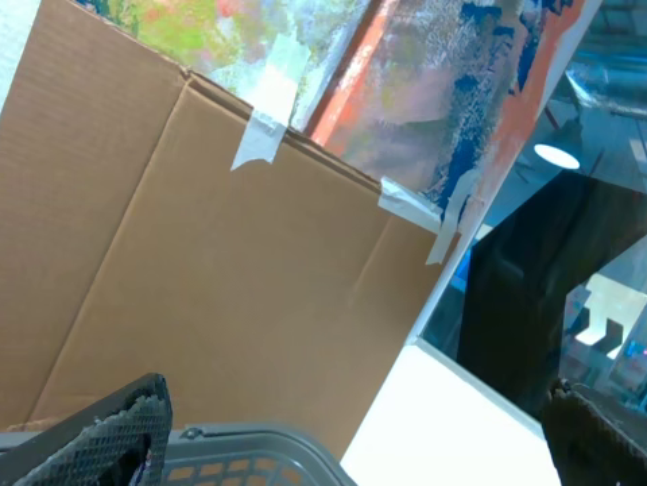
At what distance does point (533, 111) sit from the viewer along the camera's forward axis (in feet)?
2.743

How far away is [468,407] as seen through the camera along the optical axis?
0.792 metres

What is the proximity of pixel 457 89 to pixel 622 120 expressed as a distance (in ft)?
1.024

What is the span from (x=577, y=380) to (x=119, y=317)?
2.223 feet

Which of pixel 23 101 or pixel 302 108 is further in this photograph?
pixel 302 108

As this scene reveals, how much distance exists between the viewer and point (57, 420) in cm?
51.1

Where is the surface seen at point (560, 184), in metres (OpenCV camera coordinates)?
(0.436, -0.108, 0.774)

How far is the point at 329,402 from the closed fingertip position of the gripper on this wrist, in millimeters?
756

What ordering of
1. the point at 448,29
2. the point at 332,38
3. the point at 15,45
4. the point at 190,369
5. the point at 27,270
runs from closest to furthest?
the point at 15,45
the point at 27,270
the point at 332,38
the point at 190,369
the point at 448,29

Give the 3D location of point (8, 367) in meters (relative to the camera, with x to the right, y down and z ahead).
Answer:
(-0.313, 0.124, 0.456)

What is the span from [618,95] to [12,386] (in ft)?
3.219

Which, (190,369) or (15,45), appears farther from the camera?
(190,369)

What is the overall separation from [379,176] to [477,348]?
1.288 feet

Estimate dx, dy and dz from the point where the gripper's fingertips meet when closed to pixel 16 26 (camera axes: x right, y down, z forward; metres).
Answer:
(-0.247, -0.204, 0.265)

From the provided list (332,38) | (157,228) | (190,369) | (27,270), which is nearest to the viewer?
(27,270)

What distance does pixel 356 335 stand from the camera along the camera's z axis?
774mm

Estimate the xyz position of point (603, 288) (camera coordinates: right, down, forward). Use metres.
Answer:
(0.459, 0.074, 0.682)

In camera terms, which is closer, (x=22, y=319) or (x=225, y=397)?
(x=22, y=319)

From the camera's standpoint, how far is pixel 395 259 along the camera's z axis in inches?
29.86

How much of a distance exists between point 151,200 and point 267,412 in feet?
1.343

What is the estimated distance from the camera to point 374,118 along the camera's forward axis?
61.3 cm

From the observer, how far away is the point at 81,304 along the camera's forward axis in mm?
473

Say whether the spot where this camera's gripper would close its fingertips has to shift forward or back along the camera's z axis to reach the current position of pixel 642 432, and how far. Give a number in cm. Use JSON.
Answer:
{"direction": "back", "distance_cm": 3.2}

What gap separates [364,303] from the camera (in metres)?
0.754

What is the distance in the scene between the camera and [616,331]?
65.5 cm

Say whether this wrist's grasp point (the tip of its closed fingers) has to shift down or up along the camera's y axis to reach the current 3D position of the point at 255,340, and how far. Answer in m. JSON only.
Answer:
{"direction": "down", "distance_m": 0.107}

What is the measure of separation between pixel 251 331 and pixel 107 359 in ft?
0.601
